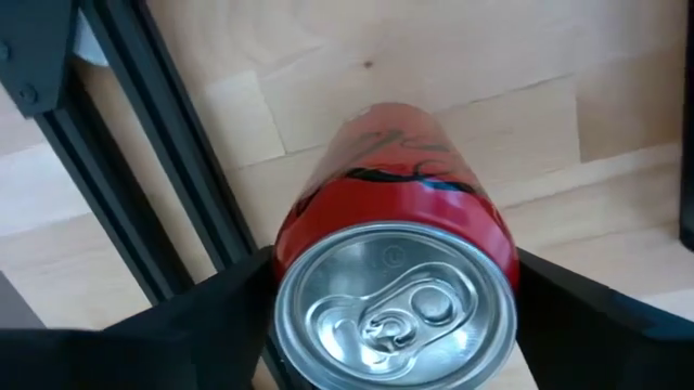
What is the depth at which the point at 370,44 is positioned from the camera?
0.546ft

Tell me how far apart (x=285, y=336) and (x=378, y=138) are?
6.3cm

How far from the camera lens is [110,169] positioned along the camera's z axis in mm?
196

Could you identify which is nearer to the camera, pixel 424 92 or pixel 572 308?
pixel 572 308

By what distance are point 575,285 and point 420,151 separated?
0.048 meters

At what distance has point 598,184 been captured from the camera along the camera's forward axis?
7.21 inches

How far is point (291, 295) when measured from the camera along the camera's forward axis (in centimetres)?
8.0

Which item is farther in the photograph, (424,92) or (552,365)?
(424,92)

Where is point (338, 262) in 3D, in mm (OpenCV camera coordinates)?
(-2, 14, 77)

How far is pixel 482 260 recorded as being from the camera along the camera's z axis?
73 mm

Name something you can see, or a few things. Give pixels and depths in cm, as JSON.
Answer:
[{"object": "red can", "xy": [393, 286], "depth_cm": 7.7}]

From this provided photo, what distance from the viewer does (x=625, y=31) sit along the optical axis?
0.154 meters

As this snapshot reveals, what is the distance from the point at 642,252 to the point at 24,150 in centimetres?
36.3

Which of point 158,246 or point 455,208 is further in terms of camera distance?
point 158,246

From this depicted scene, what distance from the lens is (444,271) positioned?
0.075 metres

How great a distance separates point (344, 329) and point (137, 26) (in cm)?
17.1

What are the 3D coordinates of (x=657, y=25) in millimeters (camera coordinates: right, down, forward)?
(134, -76, 151)

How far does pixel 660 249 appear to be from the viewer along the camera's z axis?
7.63 inches
